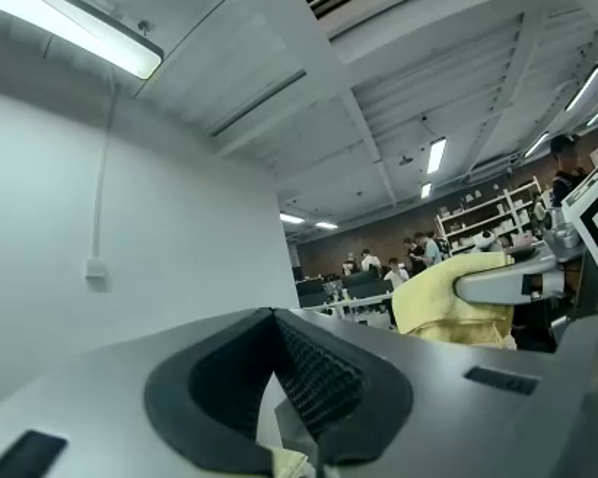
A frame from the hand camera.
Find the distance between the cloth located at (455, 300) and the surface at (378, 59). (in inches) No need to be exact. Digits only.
62
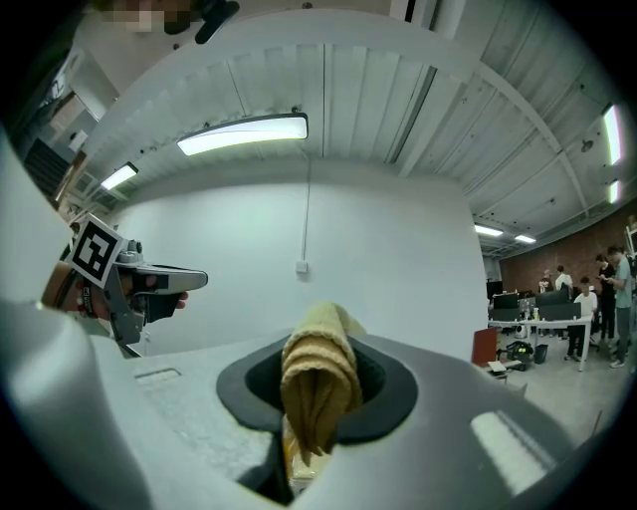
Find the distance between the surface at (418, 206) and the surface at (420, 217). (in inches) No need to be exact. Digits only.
5
